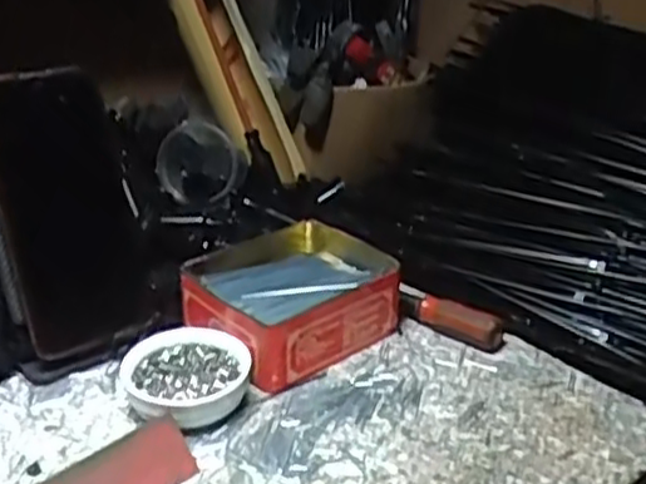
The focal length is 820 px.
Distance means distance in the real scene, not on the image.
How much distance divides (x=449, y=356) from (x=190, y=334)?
0.167 metres

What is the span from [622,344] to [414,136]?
266 millimetres

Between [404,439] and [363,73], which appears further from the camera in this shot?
[363,73]

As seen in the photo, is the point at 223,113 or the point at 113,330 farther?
the point at 223,113

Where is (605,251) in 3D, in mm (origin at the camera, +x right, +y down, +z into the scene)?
(197, 7, 563)

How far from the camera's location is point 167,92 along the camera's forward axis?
0.808 meters

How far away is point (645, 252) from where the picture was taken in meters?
0.550

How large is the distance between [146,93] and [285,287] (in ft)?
1.112

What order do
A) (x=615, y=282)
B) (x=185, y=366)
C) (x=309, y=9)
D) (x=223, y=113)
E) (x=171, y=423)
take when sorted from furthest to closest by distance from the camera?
(x=309, y=9), (x=223, y=113), (x=615, y=282), (x=185, y=366), (x=171, y=423)

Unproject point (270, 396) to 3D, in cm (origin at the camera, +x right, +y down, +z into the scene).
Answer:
(-3.1, 9.3, 49.0)

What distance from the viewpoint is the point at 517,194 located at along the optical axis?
618 mm

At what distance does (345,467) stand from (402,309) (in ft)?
0.522

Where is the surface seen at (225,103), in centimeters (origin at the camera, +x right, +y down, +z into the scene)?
(-8.7, -12.3, 72.9)

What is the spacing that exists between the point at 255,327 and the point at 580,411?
0.200m

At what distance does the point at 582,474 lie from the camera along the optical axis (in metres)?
0.434

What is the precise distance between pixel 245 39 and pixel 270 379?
0.367m

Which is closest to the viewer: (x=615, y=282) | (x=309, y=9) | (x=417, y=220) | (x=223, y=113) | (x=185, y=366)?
(x=185, y=366)

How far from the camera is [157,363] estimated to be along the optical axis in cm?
49.3

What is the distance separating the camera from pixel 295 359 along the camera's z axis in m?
0.495

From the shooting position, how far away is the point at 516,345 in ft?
1.781

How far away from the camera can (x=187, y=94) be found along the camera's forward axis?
0.814m

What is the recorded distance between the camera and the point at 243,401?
493mm

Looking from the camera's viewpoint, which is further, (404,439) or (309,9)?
(309,9)
